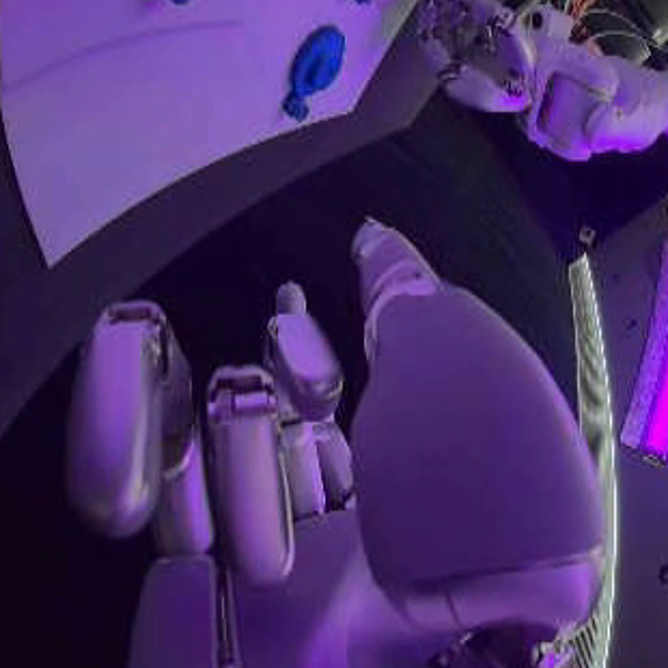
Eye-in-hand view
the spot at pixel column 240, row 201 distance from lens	13.5 inches
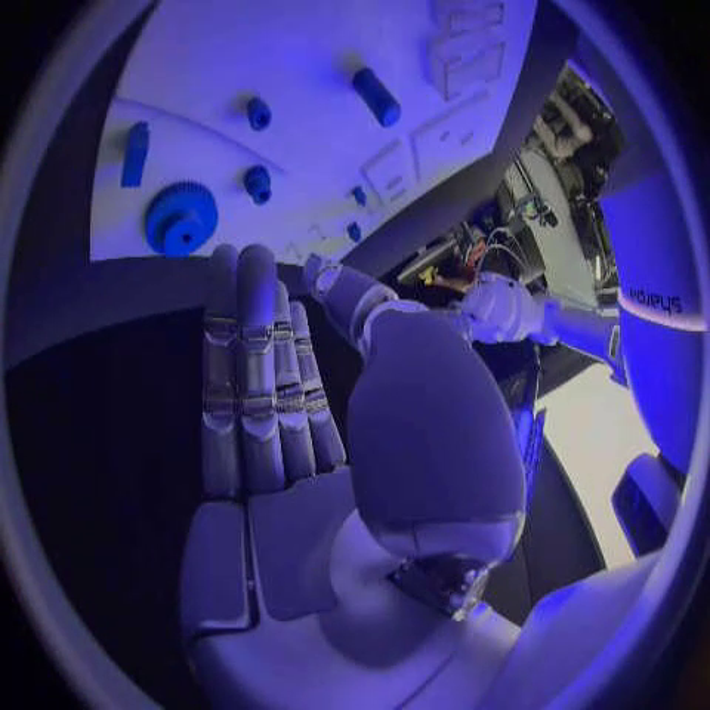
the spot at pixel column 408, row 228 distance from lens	16.6 inches
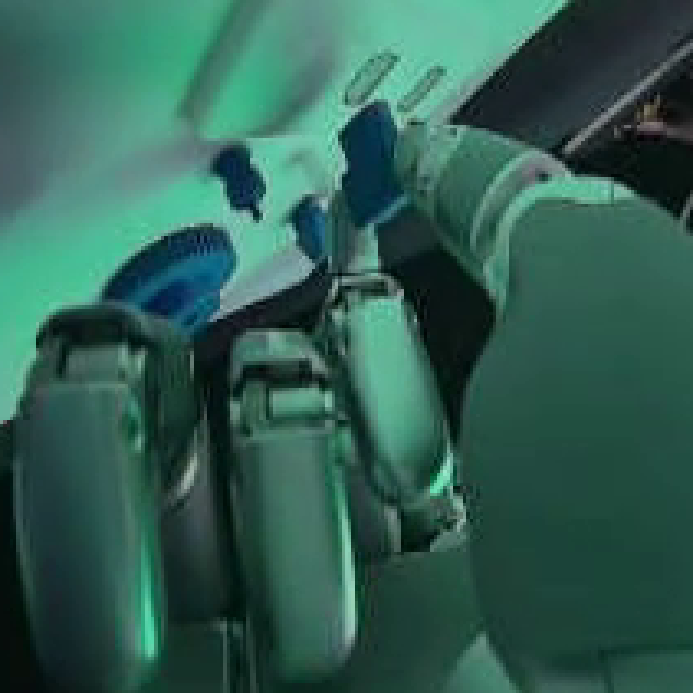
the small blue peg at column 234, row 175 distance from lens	5.8 inches
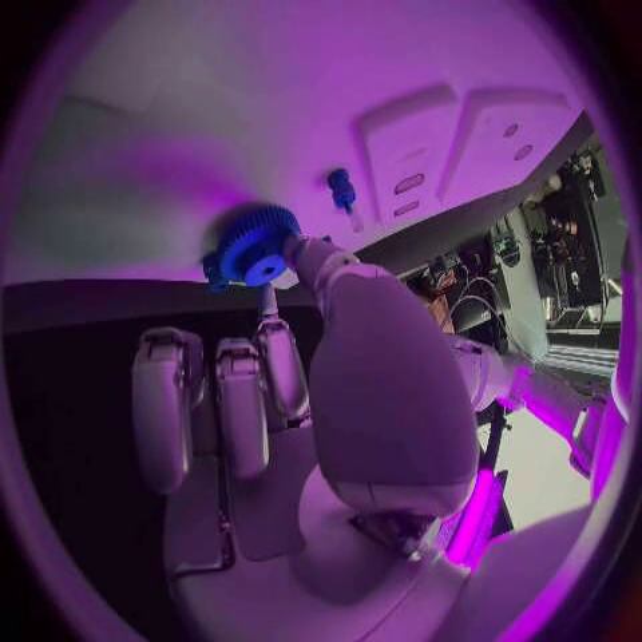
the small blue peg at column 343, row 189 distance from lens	3.7 inches
